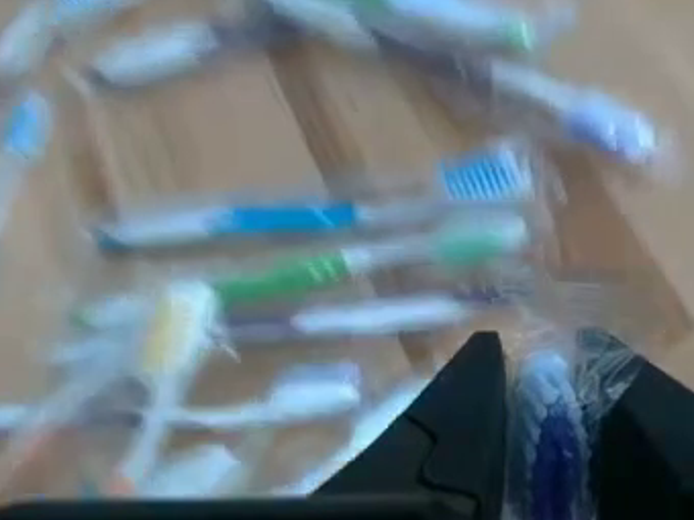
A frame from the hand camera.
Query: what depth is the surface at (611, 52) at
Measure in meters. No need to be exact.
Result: It's about 0.22 m away.
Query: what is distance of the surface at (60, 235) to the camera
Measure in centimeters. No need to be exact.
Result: It's 31 cm away.
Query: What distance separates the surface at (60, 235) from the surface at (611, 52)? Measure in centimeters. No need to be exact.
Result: They're about 24 cm apart.
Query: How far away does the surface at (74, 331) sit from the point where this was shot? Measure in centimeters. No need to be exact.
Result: Looks like 28 cm.
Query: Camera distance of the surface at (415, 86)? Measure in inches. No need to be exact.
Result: 10 in or so.
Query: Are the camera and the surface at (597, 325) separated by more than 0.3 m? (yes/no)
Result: No
